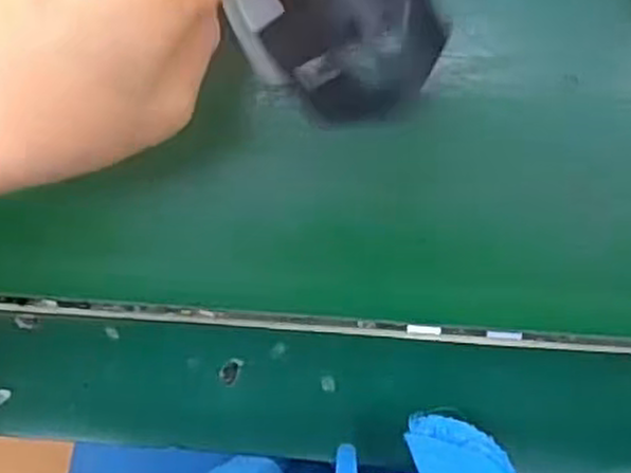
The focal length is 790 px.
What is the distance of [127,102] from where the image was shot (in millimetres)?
183

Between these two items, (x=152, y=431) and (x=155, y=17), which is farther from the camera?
(x=152, y=431)

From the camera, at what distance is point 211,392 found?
0.973 feet

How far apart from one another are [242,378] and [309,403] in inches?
1.04

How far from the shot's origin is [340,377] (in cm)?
29.4

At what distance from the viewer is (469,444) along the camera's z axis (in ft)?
0.881

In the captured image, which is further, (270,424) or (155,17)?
(270,424)

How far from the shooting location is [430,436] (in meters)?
0.271

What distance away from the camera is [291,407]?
0.295m

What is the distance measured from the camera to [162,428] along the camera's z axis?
30.2cm

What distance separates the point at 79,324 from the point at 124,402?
1.36 inches

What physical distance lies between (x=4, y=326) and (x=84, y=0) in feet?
0.531

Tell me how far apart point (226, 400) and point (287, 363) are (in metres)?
0.027

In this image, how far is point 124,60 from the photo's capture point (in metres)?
0.177

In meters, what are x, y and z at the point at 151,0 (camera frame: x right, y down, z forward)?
(-0.037, -0.054, 0.176)

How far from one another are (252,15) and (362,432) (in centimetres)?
15.5

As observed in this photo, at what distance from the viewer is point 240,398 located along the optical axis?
296 mm

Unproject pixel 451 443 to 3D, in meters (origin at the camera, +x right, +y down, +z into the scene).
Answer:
(0.045, 0.069, 0.268)

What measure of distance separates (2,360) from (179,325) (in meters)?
0.068

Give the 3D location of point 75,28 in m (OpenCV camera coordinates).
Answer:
(-0.053, -0.046, 0.170)
